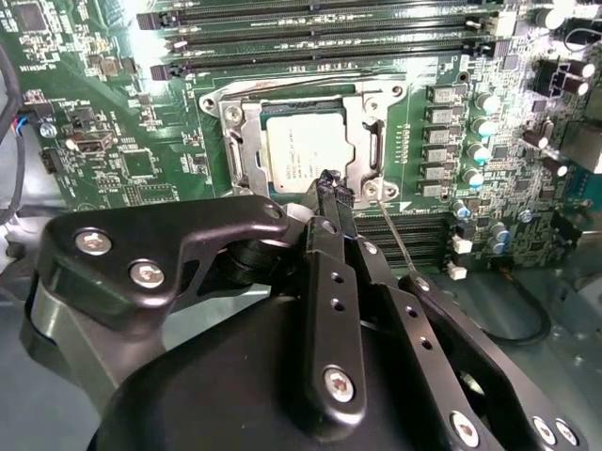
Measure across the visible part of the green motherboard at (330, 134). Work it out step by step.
Real size ≈ 27.9 cm
Edges: (39, 134), (582, 134)
Apparent size = 582 − 39 = 543 px
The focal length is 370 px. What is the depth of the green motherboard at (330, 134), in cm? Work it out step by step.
Distance = focal length × real size ÷ apparent size = 370 × 27.9 ÷ 543 = 19.0 cm
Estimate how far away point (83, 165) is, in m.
0.206
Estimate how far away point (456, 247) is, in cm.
21.3
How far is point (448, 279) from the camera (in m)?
0.242
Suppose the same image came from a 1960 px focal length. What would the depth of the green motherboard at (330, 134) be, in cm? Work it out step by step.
Distance = focal length × real size ÷ apparent size = 1960 × 27.9 ÷ 543 = 100.7 cm
